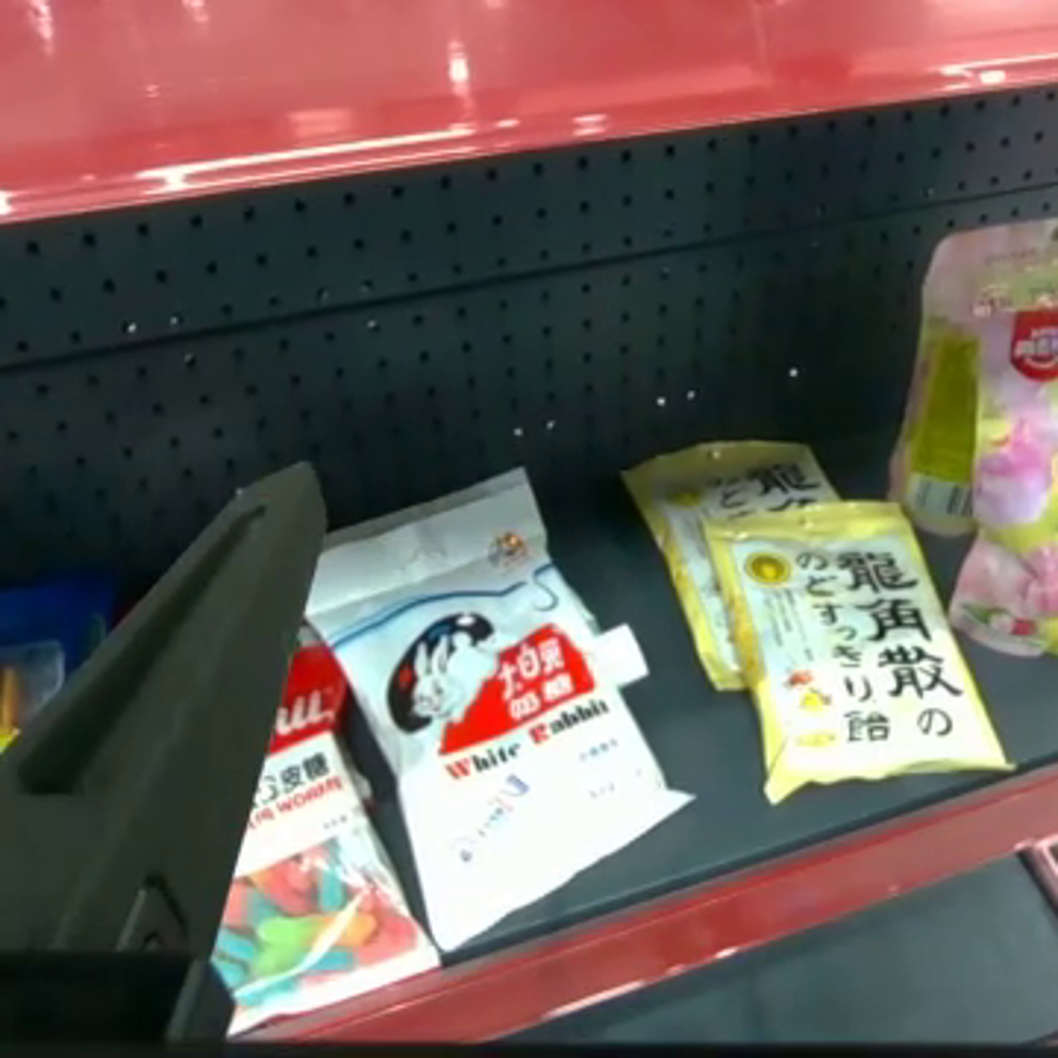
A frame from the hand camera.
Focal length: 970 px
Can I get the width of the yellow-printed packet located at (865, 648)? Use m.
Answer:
0.126 metres
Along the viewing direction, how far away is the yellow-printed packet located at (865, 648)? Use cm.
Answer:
Roughly 54.4 centimetres.
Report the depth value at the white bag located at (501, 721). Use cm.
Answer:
Approximately 49.2 centimetres.
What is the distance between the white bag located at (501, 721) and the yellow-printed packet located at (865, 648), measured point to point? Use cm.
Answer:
approx 20.7 centimetres
